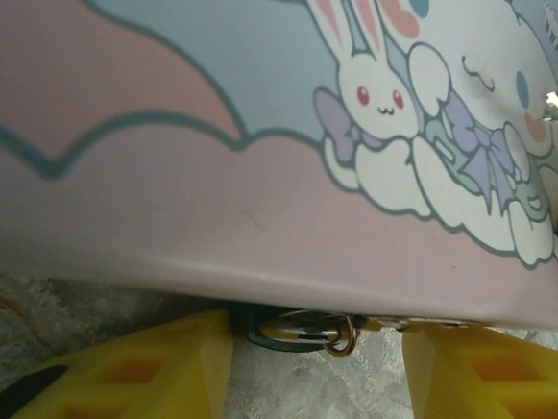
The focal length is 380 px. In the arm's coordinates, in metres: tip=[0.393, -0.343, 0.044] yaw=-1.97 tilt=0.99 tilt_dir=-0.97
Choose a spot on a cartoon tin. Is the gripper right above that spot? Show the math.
Cartoon tin: pixel (192, 150)
Going straight down, the gripper lands at: (317, 330)
Offset right in the picture ≈ -0.049 m
Offset up in the picture ≈ 0.019 m
Picture right, in the arm's axes = (cos(yaw), sin(yaw)) = (cos(-1.97), sin(-1.97)) = (-0.389, -0.921)
Picture up, in the arm's axes = (-sin(yaw), cos(yaw)) = (0.921, -0.389)
Move = offset right × picture right + offset up × picture up = -0.049 × (-0.389, -0.921) + 0.019 × (0.921, -0.389) = (0.037, 0.038) m
Target = tip + move = (0.393, -0.343) + (0.037, 0.038) = (0.430, -0.305) m
Length of the move = √(0.037² + 0.038²) = 0.053 m
Lined up (within 0.02 m)? 0.053 ≥ 0.02, so no
